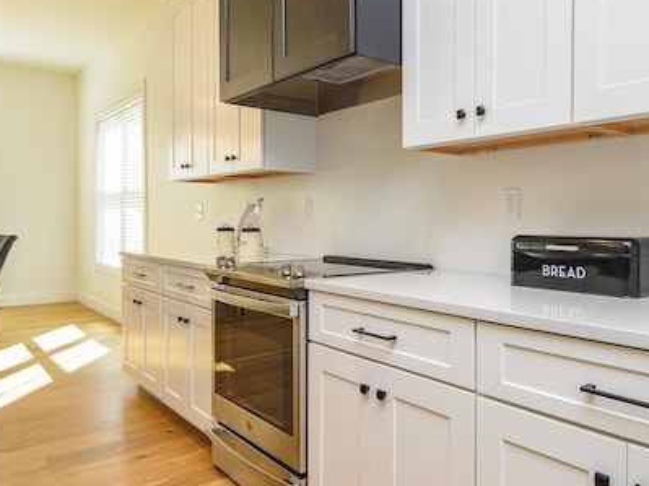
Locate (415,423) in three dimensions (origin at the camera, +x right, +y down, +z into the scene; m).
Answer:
(0.25, 0.49, 1.54)

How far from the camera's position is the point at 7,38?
19.2 feet

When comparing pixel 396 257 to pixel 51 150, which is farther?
pixel 51 150

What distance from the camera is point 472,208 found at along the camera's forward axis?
207cm

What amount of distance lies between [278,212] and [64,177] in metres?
4.93

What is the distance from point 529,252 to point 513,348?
466 millimetres

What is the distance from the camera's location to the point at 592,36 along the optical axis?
4.32 ft

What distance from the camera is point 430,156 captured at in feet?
7.37

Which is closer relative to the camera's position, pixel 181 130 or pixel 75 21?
pixel 181 130

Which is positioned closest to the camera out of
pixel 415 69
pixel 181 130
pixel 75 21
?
pixel 415 69

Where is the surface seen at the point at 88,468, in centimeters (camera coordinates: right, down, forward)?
(-102, 99, 265)

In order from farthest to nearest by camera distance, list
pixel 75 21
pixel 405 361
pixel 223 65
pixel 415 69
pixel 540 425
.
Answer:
pixel 75 21
pixel 223 65
pixel 415 69
pixel 405 361
pixel 540 425

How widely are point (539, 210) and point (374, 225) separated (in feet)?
2.96

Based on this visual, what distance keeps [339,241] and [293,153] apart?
518 millimetres

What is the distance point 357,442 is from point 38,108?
6.79m

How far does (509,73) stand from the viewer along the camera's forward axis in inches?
60.3

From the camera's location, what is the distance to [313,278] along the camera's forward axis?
196 cm

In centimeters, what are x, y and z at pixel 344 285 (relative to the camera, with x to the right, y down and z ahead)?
(7, 13, 181)

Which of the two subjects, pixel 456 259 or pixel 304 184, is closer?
pixel 456 259

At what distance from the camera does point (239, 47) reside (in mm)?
2587

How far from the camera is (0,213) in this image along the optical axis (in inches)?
277

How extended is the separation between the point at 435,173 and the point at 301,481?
1243 millimetres

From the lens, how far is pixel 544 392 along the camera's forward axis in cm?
120
